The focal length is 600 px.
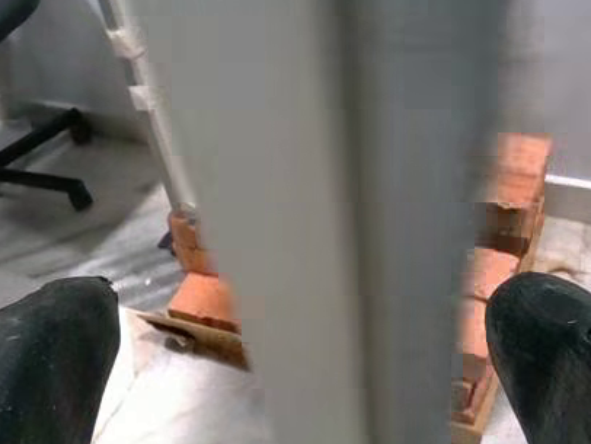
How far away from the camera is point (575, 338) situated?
0.077 m

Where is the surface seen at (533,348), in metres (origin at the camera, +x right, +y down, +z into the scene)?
(0.035, 0.019, 0.087)

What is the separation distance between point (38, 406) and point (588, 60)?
1044 mm

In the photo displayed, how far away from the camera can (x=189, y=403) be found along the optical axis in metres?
0.963

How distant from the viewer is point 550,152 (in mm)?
1067

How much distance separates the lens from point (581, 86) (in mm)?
980

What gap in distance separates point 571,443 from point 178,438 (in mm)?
929

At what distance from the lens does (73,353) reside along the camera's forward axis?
79mm

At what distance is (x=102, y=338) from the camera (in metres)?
0.092

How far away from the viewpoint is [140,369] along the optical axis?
3.382 feet

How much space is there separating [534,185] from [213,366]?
0.602 m

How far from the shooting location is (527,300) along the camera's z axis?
0.299 feet

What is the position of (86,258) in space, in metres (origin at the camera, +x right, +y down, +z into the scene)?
(-0.457, 0.080, 1.272)

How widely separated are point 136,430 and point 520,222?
696 mm

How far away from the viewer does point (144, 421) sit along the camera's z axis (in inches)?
37.47

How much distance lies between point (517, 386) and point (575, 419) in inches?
0.65

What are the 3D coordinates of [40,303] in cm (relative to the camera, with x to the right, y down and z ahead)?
(-3.6, 1.1, 8.0)
